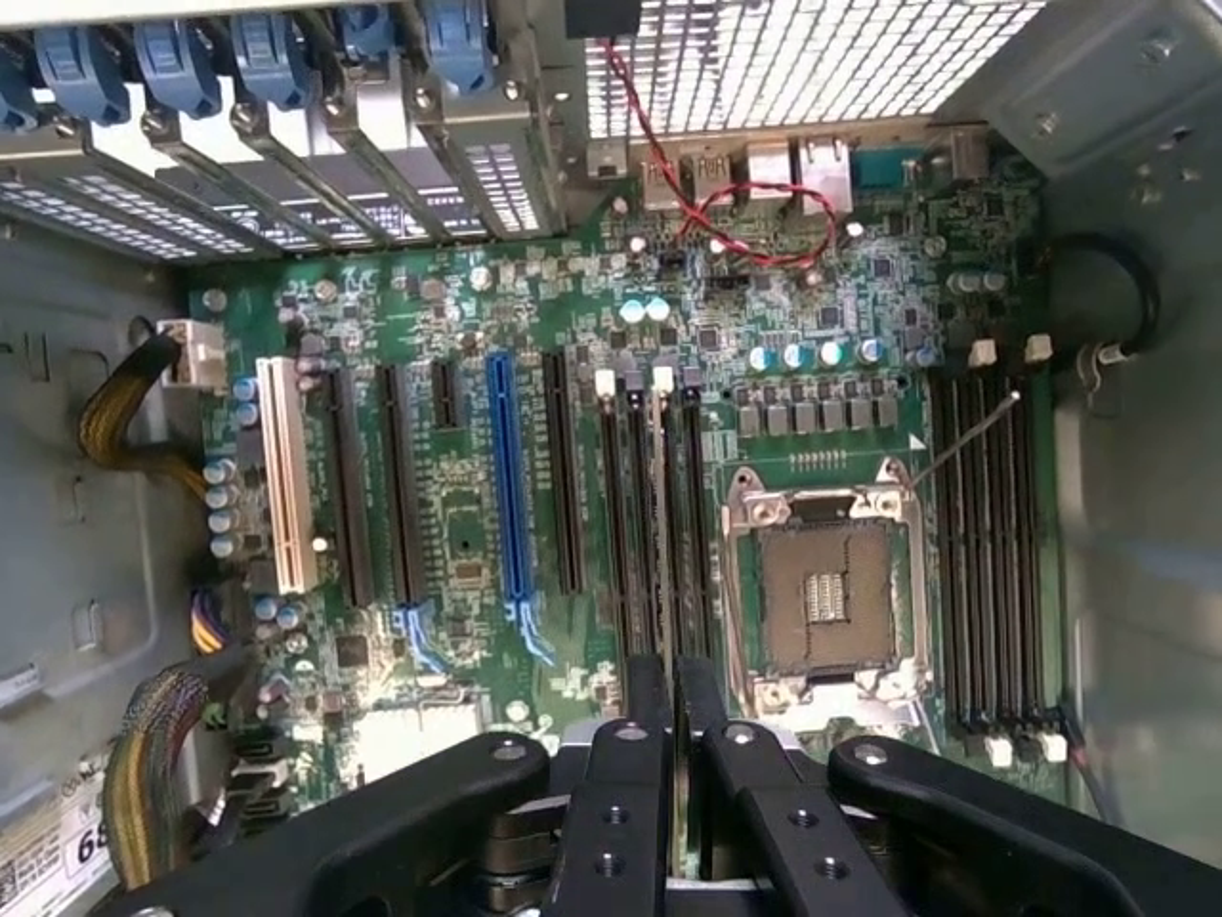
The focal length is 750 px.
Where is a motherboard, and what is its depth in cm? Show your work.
Pixel: (516, 467)
Endpoints: (211, 508), (1050, 471)
Size in the image = √((1050 - 211)² + (508 - 471)²) = 840 px
Real size ≈ 32.0 cm
Distance from the camera = focal length × real size / size in the image = 750 × 32.0 / 840 = 28.6 cm
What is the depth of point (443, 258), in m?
0.28
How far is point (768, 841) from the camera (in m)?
0.08
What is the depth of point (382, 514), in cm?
28.9
